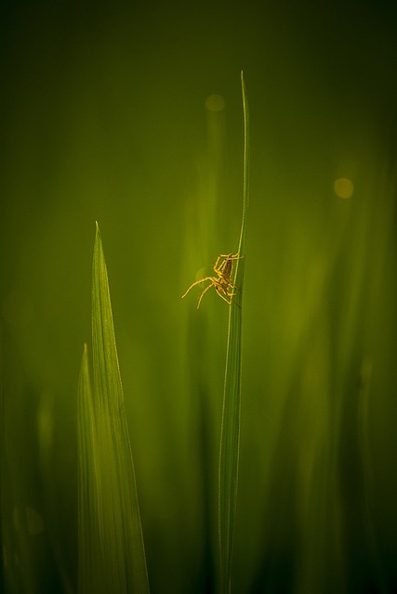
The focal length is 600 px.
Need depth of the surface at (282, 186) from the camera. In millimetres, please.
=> The surface at (282, 186) sits about 132 millimetres away.
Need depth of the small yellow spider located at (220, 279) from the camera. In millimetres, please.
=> The small yellow spider located at (220, 279) sits about 115 millimetres away.
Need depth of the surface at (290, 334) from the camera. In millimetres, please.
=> The surface at (290, 334) sits about 128 millimetres away.
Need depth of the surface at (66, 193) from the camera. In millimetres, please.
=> The surface at (66, 193) sits about 130 millimetres away.
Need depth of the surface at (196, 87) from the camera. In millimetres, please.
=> The surface at (196, 87) sits about 132 millimetres away.
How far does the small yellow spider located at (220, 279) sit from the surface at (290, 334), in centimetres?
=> Approximately 2.4 centimetres.
